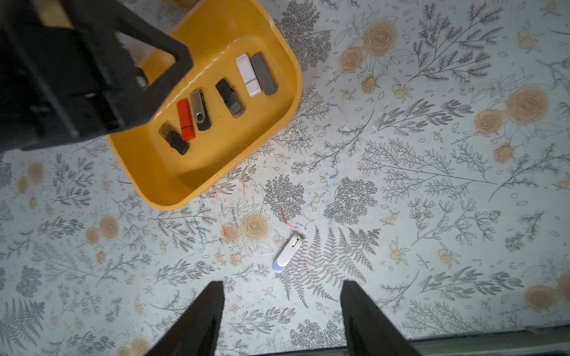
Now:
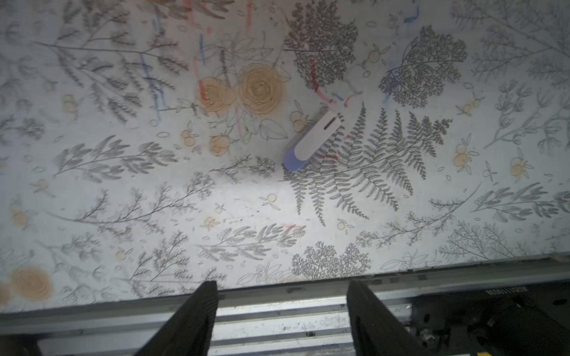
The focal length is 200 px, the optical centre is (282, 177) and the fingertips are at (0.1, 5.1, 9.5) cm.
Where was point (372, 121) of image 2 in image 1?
[324, 235]
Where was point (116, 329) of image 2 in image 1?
out of view
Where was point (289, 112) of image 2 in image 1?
[272, 236]
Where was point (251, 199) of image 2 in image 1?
[257, 291]
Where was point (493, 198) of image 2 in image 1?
[434, 281]
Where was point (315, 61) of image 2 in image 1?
[282, 206]
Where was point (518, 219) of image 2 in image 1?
[465, 298]
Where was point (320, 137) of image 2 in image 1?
[291, 250]
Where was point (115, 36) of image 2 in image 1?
[182, 210]
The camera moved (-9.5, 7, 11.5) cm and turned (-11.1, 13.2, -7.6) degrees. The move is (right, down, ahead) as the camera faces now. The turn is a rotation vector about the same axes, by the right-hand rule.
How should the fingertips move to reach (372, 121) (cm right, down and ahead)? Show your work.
Match in image 1: (324, 235)
Lens distortion: small
Without the rotation = (324, 235) rotated by (11.1, -13.2, 7.6) degrees = (272, 196)
Shift in x = 272 - 372 = -100 px
Pixels from centre = 272 - 282 = -10 px
Depth = (focal length · move right - pixels from centre · move ahead) / shift = (200 · (-9.5) - (-10) · 11.5) / (-100) = (-1900 - (-115)) / (-100) = -1785 / (-100) = 17.9 cm
Right of the camera ≈ 8.0 cm
Down from the camera ≈ -4.7 cm
From the fingertips = (right, down, depth) - fingertips = (8.0, -4.7, 17.9) - (0.1, 5.1, 9.5) = (7.9, -9.8, 8.4) cm
Between the fingers? no
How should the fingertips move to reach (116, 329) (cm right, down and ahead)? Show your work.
Match in image 1: out of view, so can't triangulate
Depth by eye ≈ 21.4 cm
Right of the camera ≈ -17.9 cm
Down from the camera ≈ 15.2 cm
From the fingertips = (right, down, depth) - fingertips = (-17.9, 15.2, 21.4) - (0.1, 5.1, 9.5) = (-18.0, 10.1, 11.9) cm
Between the fingers? no
